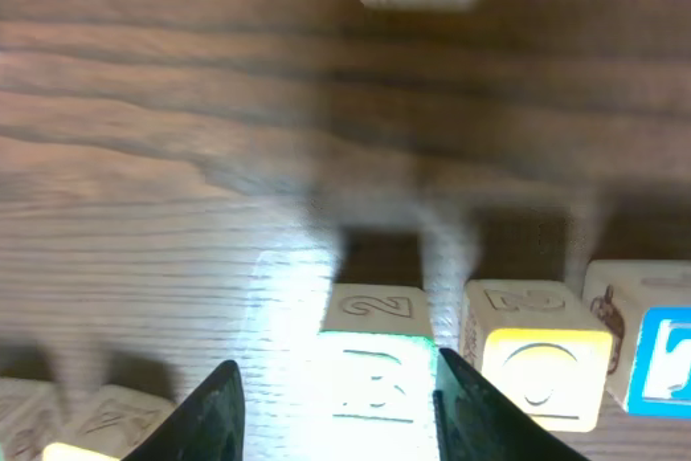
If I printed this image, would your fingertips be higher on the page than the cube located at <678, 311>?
No.
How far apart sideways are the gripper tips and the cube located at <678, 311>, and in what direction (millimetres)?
81 millimetres to the right.
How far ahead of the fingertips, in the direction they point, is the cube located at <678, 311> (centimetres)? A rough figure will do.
Around 1 centimetre.
